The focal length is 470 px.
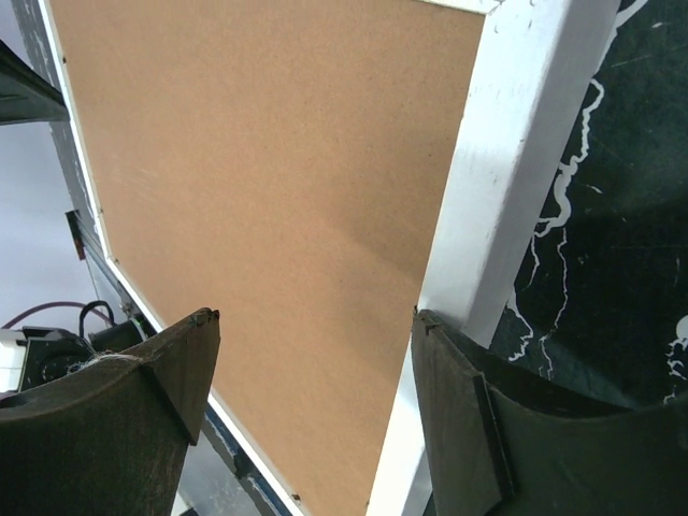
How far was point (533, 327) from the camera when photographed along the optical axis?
15.2 cm

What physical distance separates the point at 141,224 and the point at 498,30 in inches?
13.53

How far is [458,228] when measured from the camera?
12.9 cm

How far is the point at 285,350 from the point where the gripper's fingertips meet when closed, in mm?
110

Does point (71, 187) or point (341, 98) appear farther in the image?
point (71, 187)

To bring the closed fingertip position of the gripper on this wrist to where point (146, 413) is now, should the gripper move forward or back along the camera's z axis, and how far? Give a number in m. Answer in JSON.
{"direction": "back", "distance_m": 0.059}

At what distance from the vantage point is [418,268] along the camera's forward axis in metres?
0.158

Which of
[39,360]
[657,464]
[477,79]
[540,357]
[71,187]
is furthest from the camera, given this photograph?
[71,187]

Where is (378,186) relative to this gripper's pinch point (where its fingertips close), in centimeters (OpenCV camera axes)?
(2.2, -4.3, 1.1)

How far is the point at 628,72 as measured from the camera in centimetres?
10.9

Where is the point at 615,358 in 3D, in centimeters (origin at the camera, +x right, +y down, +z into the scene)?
(7.8, 2.9, 13.4)

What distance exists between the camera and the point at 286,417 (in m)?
0.283

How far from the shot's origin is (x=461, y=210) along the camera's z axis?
126 mm

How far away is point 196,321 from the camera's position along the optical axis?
0.126 meters

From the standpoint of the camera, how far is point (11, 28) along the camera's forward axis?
58.4cm

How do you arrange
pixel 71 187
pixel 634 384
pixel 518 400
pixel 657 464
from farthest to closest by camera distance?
1. pixel 71 187
2. pixel 634 384
3. pixel 518 400
4. pixel 657 464

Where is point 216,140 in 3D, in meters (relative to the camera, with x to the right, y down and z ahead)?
(-0.064, -0.059, 0.234)

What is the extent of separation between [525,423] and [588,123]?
8.9 centimetres

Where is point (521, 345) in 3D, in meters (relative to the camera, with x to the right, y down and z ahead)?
(0.060, 0.030, 0.158)

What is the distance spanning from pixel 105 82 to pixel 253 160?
194 millimetres

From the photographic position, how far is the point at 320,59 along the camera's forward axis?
0.161 m

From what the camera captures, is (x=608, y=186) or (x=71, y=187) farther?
(x=71, y=187)

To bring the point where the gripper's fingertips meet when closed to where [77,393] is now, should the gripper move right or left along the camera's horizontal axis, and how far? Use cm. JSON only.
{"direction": "left", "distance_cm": 3.4}

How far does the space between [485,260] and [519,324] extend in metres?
0.042

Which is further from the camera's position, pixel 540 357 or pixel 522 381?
pixel 540 357

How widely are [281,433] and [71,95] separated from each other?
0.352m

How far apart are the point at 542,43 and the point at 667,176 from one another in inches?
1.77
